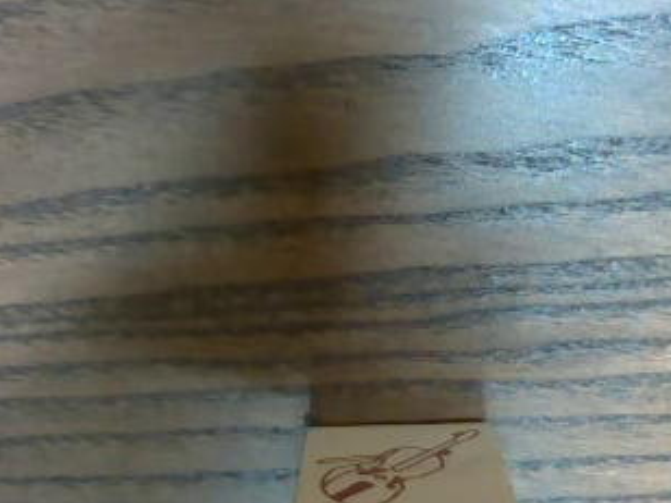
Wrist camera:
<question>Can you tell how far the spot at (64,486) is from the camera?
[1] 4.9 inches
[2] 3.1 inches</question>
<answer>1</answer>
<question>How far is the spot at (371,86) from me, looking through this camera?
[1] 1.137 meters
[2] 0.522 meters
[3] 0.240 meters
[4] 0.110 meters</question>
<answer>4</answer>
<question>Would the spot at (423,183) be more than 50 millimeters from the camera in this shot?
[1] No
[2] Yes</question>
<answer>2</answer>
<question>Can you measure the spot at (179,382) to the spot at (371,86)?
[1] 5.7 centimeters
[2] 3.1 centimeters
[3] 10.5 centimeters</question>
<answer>1</answer>
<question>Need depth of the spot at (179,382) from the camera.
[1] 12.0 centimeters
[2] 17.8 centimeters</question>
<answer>1</answer>
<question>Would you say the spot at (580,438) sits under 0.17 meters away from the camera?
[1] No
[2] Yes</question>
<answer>2</answer>
